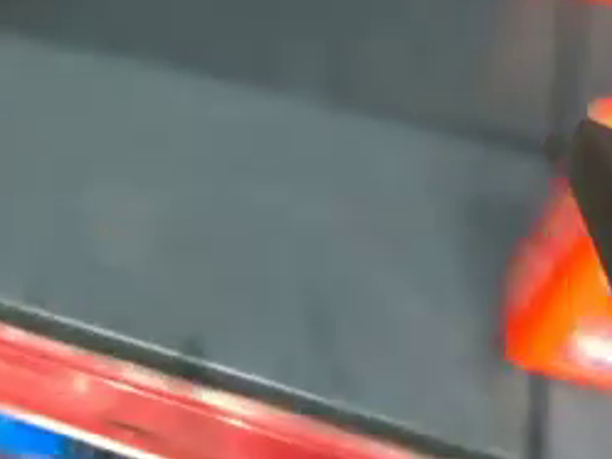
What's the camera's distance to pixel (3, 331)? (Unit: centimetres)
30.5 cm.
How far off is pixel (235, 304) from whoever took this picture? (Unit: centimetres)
32.1 cm.
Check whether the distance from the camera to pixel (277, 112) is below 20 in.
Yes.
